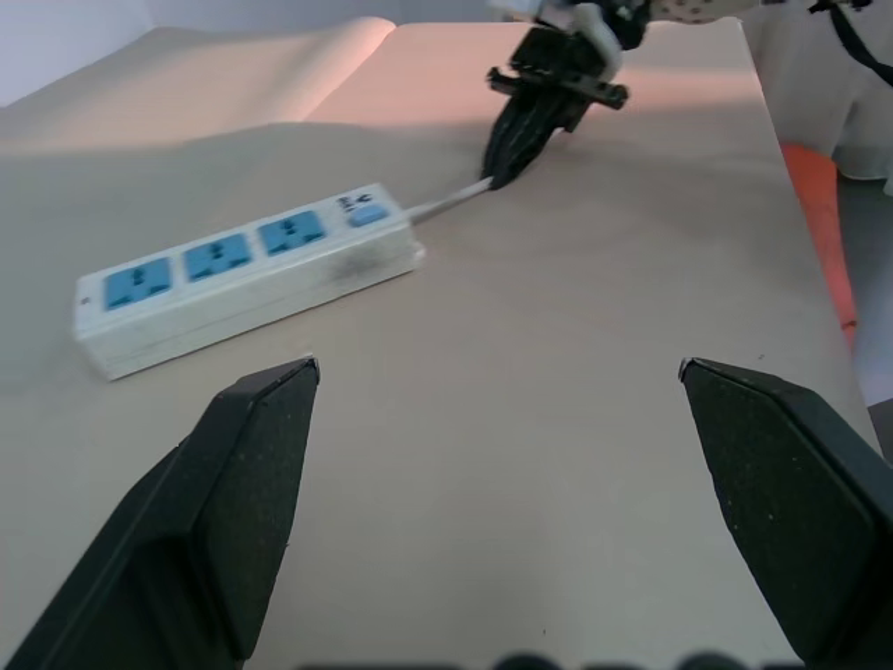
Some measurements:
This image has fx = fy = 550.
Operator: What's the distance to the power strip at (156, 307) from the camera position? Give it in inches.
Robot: The depth is 10.7 in.
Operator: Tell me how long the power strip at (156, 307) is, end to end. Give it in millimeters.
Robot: I'd put the power strip at (156, 307) at 177 mm.
